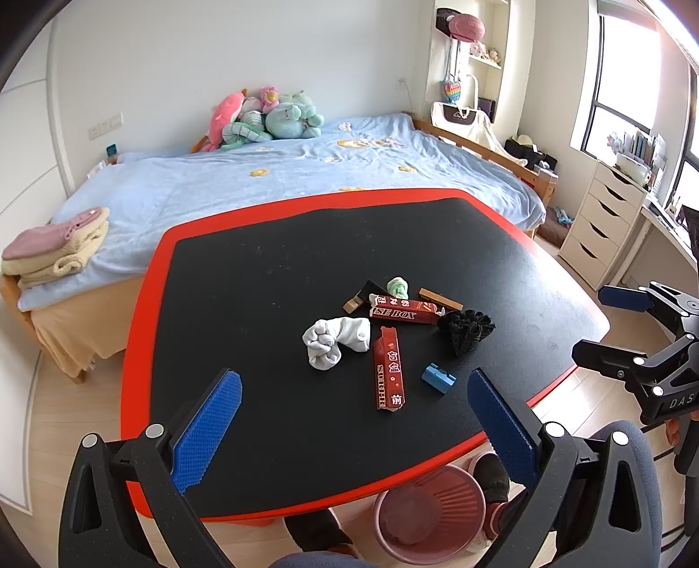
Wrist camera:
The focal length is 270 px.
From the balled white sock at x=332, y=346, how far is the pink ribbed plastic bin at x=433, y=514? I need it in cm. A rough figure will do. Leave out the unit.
56
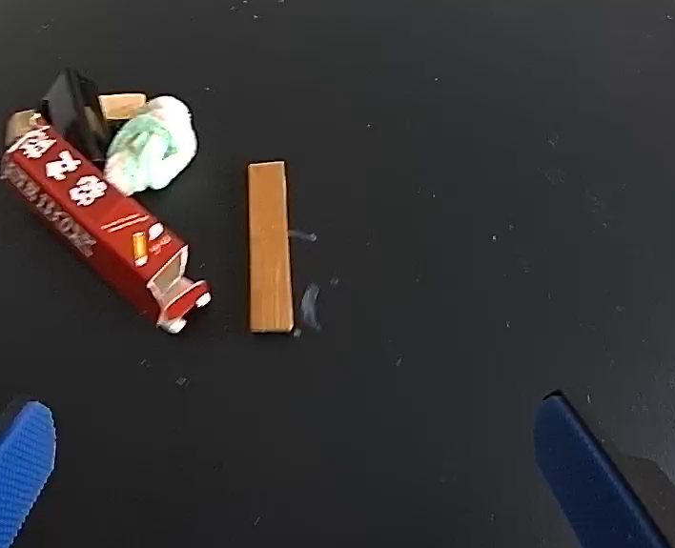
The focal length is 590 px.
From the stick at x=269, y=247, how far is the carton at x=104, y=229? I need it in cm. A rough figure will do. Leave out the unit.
5
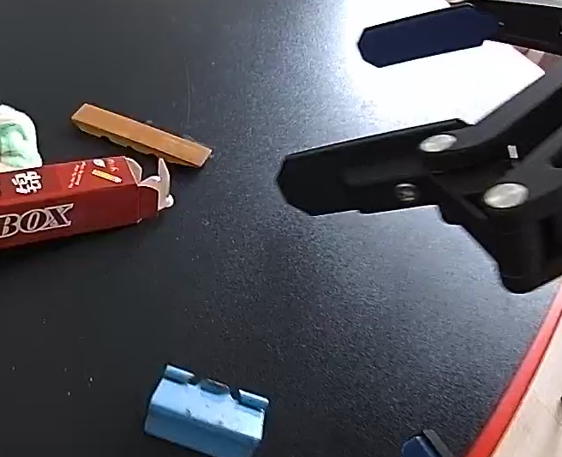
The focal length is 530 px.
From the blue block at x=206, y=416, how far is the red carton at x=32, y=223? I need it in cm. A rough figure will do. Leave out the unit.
9
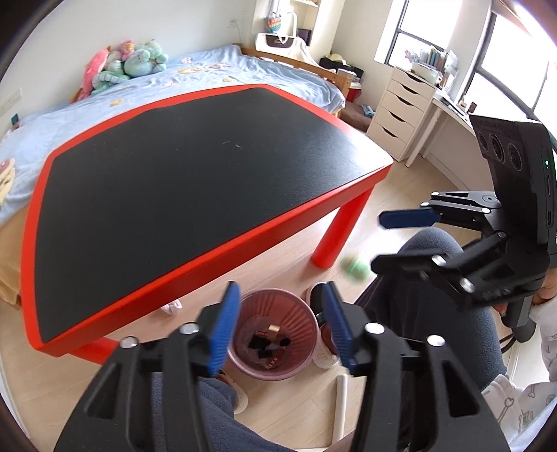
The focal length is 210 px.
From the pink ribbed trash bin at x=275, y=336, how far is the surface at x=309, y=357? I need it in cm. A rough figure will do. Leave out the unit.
21
